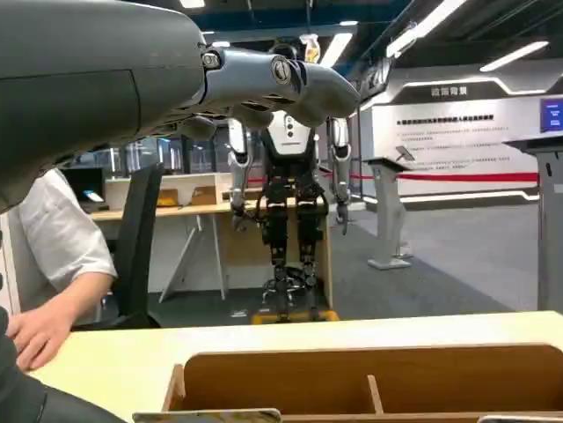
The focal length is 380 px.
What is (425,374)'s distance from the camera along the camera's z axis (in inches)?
7.56

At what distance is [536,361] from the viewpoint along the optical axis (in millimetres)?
190

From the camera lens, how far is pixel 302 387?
0.19 meters

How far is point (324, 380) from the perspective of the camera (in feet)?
0.63

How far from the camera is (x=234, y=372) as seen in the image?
19.3 centimetres

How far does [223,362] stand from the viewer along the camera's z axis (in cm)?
19.3

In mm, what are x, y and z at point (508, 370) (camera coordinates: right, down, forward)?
(112, 79, 191)

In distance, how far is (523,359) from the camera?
0.623 ft

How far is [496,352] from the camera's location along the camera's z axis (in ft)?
0.62

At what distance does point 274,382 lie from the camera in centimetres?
19.3
